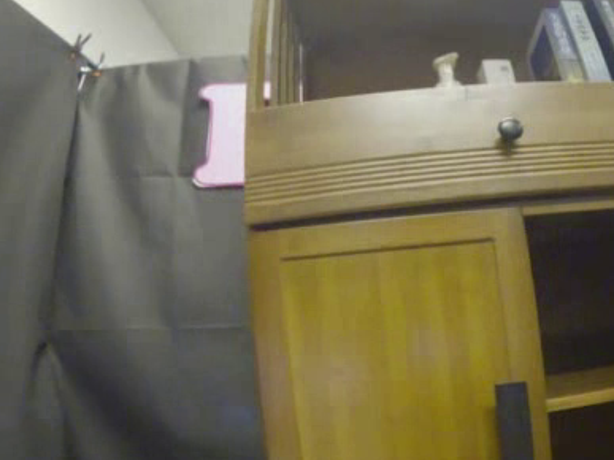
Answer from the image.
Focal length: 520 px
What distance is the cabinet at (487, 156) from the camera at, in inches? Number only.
21.3
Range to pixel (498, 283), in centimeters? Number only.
50.0
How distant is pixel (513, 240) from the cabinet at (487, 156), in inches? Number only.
4.5
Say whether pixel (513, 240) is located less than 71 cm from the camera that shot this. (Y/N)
Y
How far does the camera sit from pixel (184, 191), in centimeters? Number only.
129.2
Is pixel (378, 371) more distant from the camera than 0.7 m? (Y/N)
N
